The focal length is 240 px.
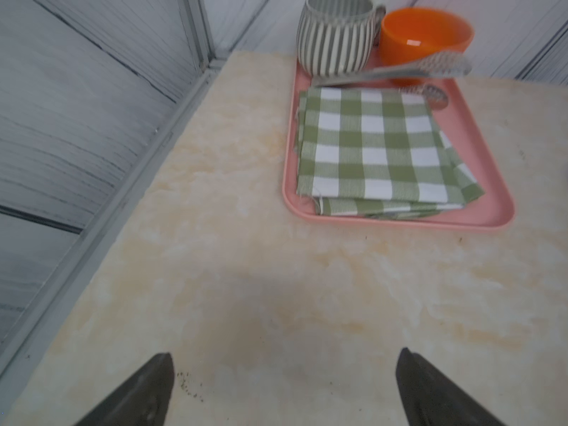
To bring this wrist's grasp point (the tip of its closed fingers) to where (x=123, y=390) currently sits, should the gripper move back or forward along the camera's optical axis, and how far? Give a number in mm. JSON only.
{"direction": "back", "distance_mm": 23}

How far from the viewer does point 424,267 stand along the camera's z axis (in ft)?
0.687

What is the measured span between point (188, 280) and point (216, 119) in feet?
0.685

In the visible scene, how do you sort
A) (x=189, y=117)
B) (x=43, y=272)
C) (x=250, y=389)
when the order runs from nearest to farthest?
(x=250, y=389), (x=43, y=272), (x=189, y=117)

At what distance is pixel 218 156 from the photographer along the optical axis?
0.283 metres

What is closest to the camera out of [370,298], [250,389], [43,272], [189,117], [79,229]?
[250,389]

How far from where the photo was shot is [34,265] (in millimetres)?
223

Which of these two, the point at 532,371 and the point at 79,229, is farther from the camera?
the point at 79,229

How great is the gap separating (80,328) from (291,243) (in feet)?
0.608

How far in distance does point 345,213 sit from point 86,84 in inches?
12.20

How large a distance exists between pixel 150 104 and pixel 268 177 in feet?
0.729

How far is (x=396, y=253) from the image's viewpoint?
21.6 centimetres

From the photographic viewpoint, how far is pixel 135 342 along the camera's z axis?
17.7 cm

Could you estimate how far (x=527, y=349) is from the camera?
0.176 metres

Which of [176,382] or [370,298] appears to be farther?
[370,298]

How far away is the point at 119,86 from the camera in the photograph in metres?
0.303

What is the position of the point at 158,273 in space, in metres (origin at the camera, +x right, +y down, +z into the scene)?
(-0.112, 0.051, 0.208)

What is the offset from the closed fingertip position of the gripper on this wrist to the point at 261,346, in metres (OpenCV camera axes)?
(-0.015, 0.040, 0.084)

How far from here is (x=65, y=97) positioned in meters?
0.247

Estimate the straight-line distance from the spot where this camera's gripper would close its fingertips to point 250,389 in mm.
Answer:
94

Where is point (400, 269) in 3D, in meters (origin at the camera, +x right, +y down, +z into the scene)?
(0.102, 0.047, 0.209)

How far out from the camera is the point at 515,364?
0.171 metres

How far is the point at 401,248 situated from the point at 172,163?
0.856 feet

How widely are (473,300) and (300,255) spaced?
0.145 m

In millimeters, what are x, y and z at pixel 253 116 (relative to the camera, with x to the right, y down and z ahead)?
(-41, -118, 322)

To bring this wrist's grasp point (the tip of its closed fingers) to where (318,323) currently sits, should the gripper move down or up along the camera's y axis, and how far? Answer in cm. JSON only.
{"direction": "down", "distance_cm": 2.7}

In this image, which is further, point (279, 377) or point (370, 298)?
point (370, 298)
